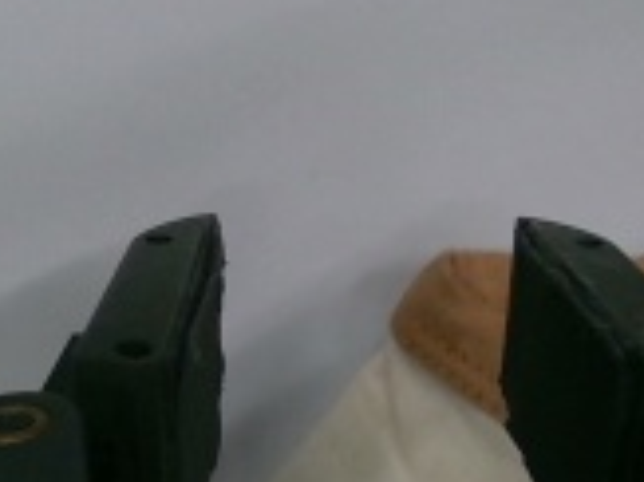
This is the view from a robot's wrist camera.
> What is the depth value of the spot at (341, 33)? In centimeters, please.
15.0 cm
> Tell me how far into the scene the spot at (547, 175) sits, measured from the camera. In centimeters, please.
14.8 cm
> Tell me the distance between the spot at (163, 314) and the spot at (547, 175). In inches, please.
3.5 in
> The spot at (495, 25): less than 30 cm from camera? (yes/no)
yes
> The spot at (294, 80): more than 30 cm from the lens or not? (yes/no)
no
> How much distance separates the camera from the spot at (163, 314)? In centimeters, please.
8.0 cm
